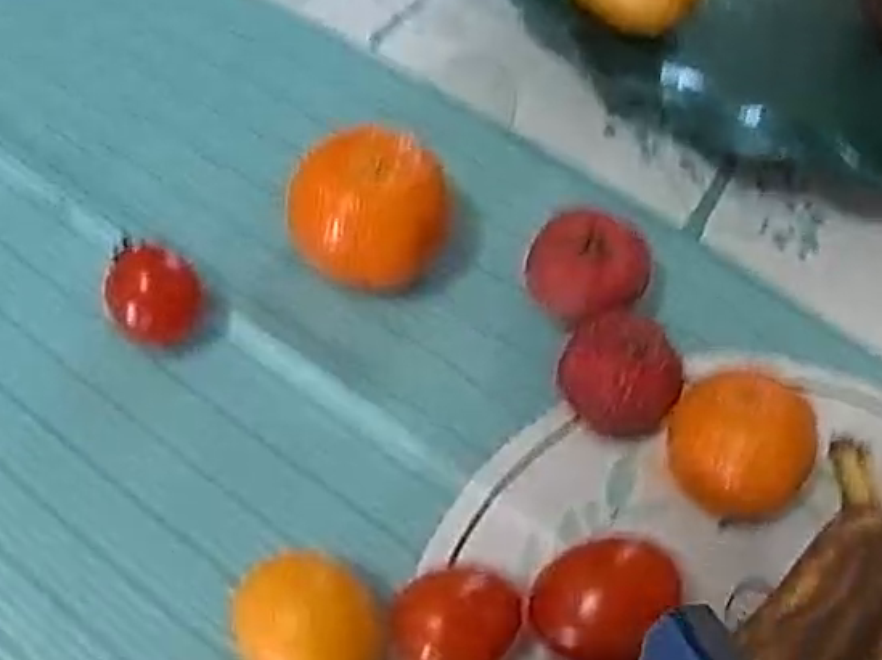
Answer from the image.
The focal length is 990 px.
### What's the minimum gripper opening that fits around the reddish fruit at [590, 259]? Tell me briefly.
Somewhere near 0.031 m.

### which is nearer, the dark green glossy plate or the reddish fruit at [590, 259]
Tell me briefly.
The reddish fruit, it seems.

